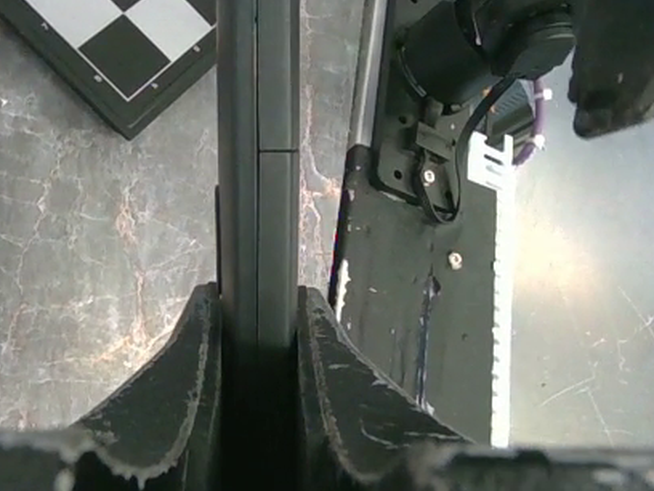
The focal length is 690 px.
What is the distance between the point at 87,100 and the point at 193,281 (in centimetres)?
10.4

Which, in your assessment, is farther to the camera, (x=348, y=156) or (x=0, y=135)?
(x=348, y=156)

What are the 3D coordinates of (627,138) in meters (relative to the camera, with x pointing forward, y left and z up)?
(0.582, -0.244, 0.088)

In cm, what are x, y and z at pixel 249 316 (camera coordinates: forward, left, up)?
(10.7, 1.2, -1.1)

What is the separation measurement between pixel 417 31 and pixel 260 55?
1.206 feet

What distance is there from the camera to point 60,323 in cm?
31.2

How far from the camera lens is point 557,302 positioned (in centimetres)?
48.5

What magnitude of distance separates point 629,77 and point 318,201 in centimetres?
31.4

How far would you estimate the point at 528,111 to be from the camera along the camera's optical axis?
1.684 feet

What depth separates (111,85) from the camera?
334 mm

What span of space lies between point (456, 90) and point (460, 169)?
0.05m

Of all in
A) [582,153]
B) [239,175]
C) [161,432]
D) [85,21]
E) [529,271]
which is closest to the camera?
[161,432]

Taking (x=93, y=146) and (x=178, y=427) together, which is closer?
(x=178, y=427)

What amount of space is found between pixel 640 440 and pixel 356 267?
243 millimetres

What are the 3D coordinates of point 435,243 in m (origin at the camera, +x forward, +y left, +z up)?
(0.440, -0.066, 0.002)

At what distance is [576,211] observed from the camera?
523 millimetres

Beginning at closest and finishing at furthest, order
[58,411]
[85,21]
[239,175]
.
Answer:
1. [239,175]
2. [58,411]
3. [85,21]

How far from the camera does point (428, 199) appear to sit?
437 millimetres

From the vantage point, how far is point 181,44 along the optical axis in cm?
36.1

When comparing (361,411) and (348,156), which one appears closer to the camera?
(361,411)

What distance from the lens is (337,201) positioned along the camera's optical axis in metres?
0.41

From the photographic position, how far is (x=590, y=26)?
4.15 inches

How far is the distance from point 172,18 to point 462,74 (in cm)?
18.0
